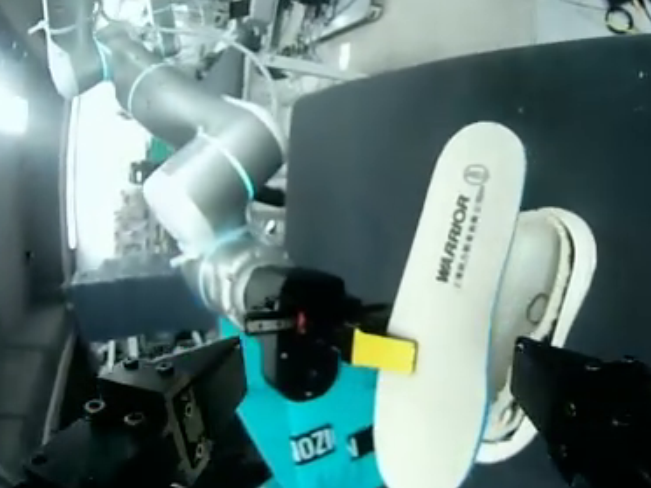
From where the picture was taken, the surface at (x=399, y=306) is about 229 millimeters away.
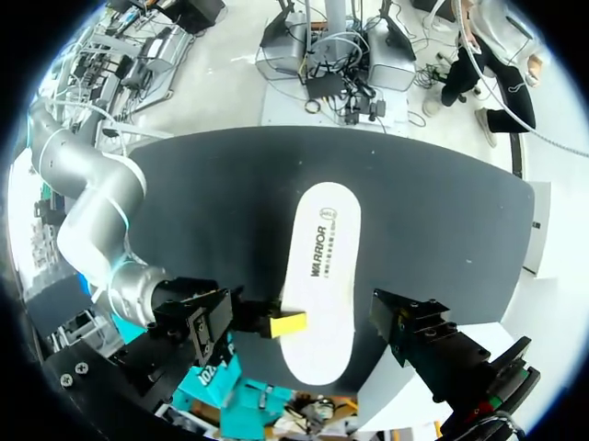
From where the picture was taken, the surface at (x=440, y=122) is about 859 millimeters away.
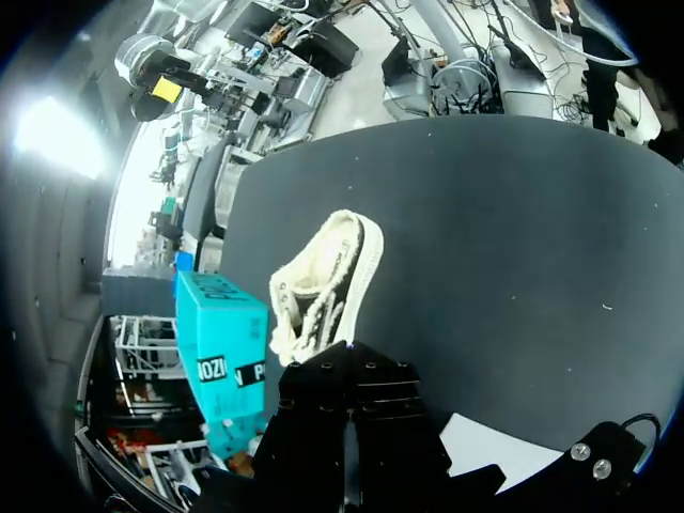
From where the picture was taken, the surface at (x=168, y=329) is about 3037 millimeters away.
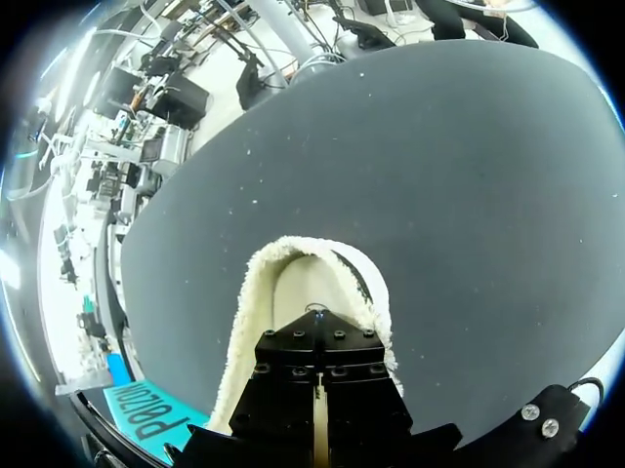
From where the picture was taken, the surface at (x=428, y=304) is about 108 millimeters away.
